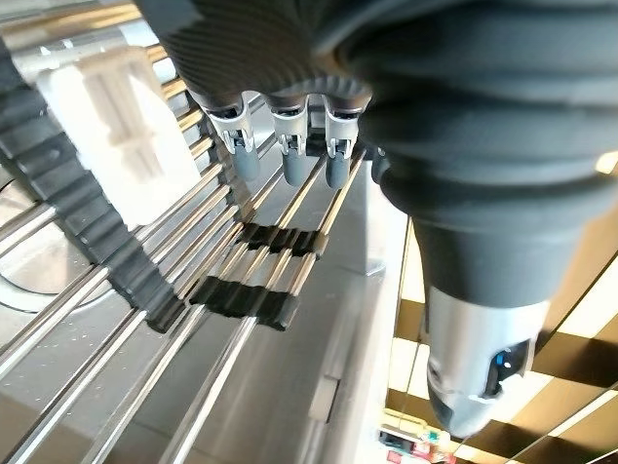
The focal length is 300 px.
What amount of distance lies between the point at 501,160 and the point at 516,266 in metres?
0.022

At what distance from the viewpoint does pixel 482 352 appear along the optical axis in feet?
0.234

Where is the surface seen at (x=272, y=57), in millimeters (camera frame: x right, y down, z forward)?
(-9, -41, 74)

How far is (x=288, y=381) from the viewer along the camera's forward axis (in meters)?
0.367

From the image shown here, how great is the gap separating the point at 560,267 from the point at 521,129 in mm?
32

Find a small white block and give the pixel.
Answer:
[113, 114]

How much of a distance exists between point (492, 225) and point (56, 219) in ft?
0.457

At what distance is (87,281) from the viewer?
12.4 cm

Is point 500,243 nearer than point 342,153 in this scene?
Yes

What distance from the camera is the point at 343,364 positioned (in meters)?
0.376

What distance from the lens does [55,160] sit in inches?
4.31

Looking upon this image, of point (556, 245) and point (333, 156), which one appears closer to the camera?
point (556, 245)

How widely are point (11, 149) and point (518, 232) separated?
141 millimetres

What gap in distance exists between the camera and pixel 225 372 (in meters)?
0.137

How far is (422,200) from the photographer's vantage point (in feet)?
0.197

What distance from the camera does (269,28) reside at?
2.63 inches

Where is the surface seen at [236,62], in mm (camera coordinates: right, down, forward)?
(-18, -42, 78)
